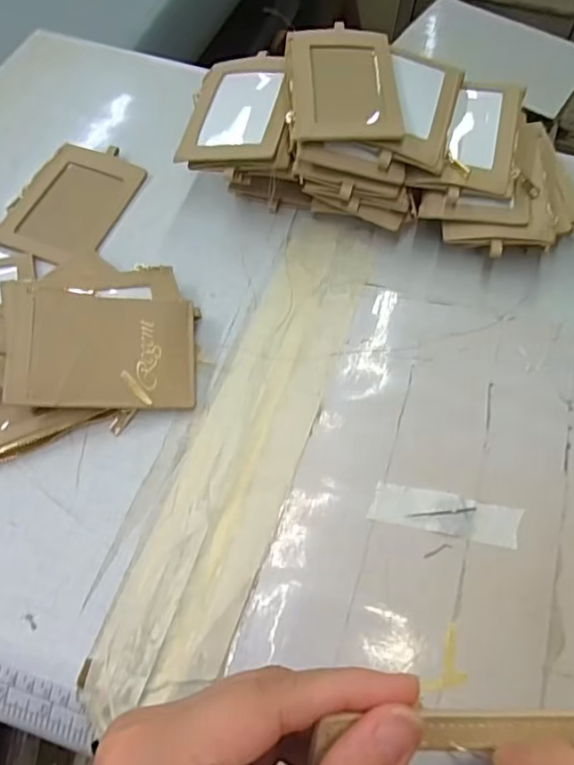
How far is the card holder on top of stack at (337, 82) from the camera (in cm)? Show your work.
Edges: (289, 82), (396, 82)
Actual size ≈ 7.4 cm
Apparent size = 396 − 289 = 107 px
Focal length ≈ 560 px
Distance from the camera = focal length × actual size / apparent size = 560 × 7.4 / 107 = 38.7 cm
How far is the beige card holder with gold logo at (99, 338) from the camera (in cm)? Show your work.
Edges: (4, 343), (194, 346)
Actual size ≈ 11.8 cm
Apparent size = √((194 − 4)² + (346 − 343)²) = 190 px
Distance from the camera = focal length × actual size / apparent size = 560 × 11.8 / 190 = 34.8 cm
